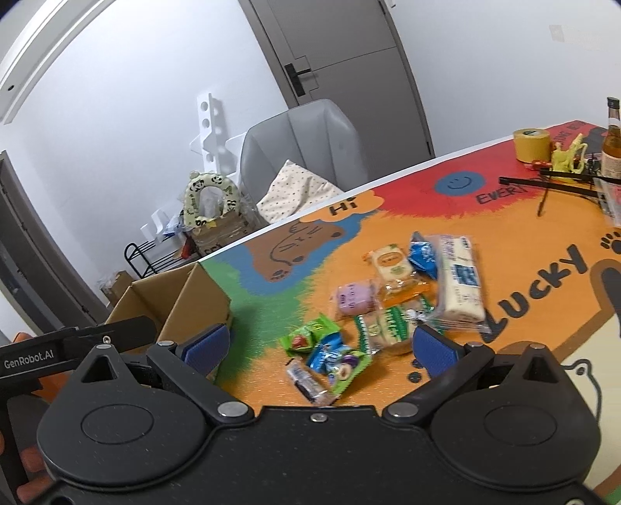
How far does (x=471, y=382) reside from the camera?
0.225 feet

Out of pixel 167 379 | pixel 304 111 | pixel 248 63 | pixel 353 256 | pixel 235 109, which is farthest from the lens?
pixel 235 109

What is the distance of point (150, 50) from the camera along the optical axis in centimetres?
135.9

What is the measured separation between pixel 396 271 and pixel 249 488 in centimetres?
29.1

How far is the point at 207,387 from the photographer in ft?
0.21

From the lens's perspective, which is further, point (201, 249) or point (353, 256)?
point (201, 249)

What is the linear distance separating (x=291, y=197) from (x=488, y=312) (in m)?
0.90

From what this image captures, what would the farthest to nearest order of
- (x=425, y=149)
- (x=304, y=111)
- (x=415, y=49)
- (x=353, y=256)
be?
(x=425, y=149) > (x=415, y=49) > (x=304, y=111) > (x=353, y=256)

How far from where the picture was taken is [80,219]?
6.358 ft

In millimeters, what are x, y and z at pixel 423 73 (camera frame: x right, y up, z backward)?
(655, 1150, -1473)

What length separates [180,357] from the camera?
8.6cm

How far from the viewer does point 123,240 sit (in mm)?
2103

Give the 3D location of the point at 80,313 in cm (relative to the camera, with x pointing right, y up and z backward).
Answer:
(-245.5, -57.7, -219.5)

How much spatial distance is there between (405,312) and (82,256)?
3.01m

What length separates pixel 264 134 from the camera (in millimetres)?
1070

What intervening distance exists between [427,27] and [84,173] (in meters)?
2.65

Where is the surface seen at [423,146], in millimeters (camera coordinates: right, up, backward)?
(770, 817, -1939)

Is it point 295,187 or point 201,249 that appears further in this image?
point 201,249

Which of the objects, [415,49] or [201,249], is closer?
[415,49]

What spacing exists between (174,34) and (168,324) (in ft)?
6.75

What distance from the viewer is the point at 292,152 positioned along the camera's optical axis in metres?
1.09

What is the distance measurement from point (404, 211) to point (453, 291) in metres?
0.23

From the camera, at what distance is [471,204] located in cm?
40.0
